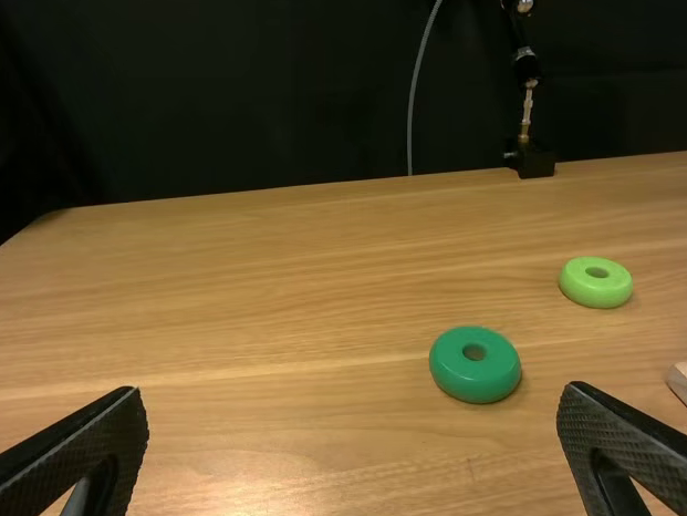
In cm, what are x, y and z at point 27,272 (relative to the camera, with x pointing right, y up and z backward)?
(-34.0, -1.6, -46.1)

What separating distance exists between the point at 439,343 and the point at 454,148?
47.3 cm

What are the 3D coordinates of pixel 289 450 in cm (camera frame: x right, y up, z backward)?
(-3.2, -11.2, -25.3)

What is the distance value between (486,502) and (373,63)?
1.889 feet

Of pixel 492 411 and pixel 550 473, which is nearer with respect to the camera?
pixel 550 473

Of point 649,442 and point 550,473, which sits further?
point 550,473

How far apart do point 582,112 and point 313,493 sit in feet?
2.317

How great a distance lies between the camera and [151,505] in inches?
9.08

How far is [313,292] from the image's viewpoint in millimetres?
388

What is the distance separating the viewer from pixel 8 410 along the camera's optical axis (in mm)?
298

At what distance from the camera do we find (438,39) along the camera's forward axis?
0.611m

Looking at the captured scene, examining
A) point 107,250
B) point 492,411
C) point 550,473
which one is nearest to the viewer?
point 550,473

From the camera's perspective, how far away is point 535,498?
0.217 meters

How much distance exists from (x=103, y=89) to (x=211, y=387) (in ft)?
1.722

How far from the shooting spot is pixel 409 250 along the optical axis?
1.436 ft

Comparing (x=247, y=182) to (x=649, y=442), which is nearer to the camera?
(x=649, y=442)

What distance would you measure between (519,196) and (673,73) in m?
0.391

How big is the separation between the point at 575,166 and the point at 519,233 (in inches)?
8.73

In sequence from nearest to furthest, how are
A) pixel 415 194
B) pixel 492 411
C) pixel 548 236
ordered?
1. pixel 492 411
2. pixel 548 236
3. pixel 415 194

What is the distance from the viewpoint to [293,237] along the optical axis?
483 mm

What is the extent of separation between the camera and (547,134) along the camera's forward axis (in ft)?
2.303

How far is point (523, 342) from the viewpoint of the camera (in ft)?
1.024

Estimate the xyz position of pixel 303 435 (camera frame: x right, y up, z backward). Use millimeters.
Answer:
(-24, -107, -261)
